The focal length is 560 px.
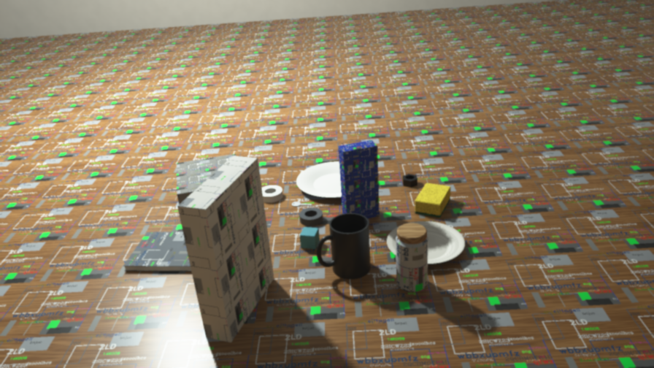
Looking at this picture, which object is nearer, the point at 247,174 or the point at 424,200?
the point at 247,174

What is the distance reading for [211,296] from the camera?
1002 mm

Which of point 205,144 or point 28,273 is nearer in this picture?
point 28,273

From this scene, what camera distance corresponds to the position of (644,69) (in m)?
2.290

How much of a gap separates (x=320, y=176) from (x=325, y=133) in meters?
0.335

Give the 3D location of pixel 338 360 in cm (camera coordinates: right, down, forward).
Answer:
(2.0, 30.8, 98.5)

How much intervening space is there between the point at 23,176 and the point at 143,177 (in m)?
0.402

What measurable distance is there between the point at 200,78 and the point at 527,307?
1.949 m

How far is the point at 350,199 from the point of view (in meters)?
1.363

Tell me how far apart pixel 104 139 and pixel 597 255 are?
1.607 m

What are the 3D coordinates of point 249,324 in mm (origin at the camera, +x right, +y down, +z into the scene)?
(-148, 270, 1083)

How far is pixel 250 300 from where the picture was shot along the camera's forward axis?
1.106 metres

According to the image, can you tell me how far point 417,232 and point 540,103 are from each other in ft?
3.857

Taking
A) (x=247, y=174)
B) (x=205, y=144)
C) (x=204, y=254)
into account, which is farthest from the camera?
(x=205, y=144)

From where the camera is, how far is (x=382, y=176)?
63.04 inches

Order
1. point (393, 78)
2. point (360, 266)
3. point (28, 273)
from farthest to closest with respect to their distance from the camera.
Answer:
point (393, 78), point (28, 273), point (360, 266)

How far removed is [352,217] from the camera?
120.9cm

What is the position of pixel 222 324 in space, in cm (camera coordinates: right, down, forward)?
(-18.9, 25.5, 102.6)

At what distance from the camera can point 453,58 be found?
103.03 inches

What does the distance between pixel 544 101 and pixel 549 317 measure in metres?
1.202

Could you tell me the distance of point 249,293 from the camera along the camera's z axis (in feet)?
3.597

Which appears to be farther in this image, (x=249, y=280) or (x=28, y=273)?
(x=28, y=273)

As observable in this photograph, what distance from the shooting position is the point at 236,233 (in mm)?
1020
